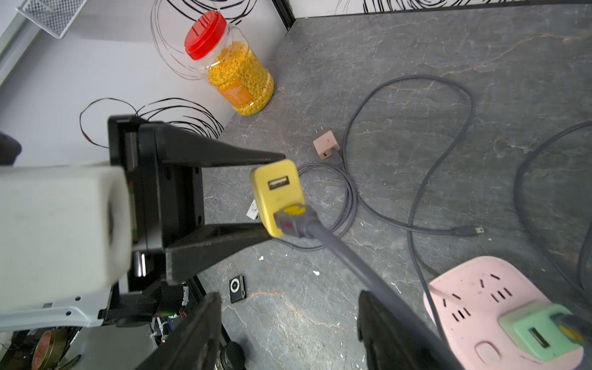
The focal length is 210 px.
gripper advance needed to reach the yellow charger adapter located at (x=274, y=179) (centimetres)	4
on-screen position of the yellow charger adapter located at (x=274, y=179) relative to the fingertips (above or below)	above
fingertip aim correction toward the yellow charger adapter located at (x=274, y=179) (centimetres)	1 left; 4 up
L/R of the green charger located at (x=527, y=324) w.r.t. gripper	right
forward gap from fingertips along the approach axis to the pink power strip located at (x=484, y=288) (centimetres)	9
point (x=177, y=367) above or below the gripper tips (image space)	below
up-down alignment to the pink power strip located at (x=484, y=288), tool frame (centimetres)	10 down
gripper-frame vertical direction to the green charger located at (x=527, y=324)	down
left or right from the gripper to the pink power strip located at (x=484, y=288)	right
